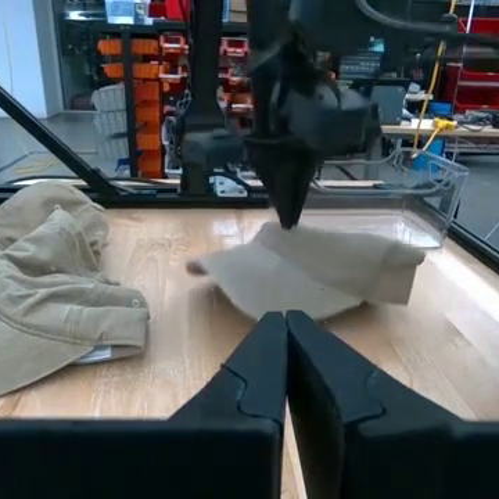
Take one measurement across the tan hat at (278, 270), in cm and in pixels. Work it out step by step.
Actual span ≈ 24.5 cm
Edges: (189, 270), (415, 270)
Span in pixels = 415 − 189 = 226 px
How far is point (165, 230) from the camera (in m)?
0.64
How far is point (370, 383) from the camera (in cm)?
6.9
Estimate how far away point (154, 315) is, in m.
0.43
